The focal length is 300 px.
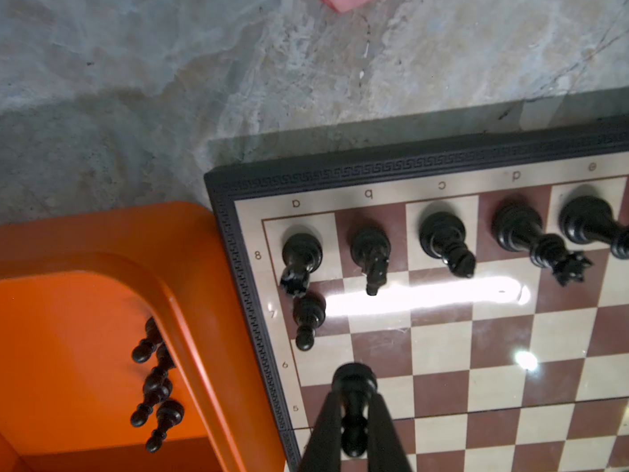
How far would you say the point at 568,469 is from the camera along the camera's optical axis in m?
0.177

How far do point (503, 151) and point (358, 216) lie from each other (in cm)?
6.4

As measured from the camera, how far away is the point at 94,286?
0.170m

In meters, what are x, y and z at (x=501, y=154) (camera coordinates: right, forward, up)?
(0.076, 0.113, 0.031)

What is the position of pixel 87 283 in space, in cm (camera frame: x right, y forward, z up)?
(-11.5, 17.0, -2.3)

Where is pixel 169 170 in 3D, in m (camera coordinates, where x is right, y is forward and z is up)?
(-0.065, 0.147, 0.028)

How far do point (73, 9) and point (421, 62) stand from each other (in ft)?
0.446

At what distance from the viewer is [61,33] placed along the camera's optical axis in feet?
0.429

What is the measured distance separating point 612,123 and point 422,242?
0.088 metres

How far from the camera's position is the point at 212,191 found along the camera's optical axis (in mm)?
131

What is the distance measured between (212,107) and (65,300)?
127 millimetres

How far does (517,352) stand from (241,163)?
0.165 meters

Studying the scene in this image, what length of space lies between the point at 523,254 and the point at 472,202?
36 mm

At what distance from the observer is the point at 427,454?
18.2 centimetres

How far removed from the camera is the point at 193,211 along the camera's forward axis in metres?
0.145

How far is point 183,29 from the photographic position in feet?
0.409

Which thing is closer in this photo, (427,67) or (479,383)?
(427,67)

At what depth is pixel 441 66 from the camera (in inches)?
4.63

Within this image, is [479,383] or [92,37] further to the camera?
[479,383]

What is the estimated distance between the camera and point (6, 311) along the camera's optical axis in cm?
18.2
